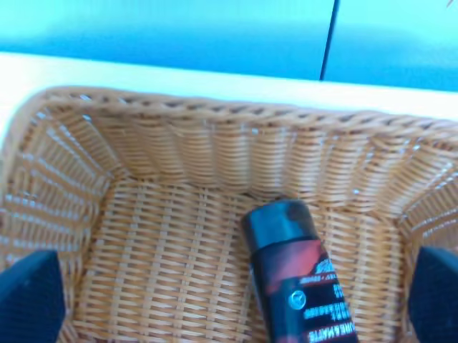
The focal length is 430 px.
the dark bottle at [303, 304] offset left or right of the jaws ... 40 millimetres right
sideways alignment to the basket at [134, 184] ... 69 millimetres left
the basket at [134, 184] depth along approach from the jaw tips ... 198 millimetres
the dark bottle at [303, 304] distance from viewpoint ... 241 millimetres
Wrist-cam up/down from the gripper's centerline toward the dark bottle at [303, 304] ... Down
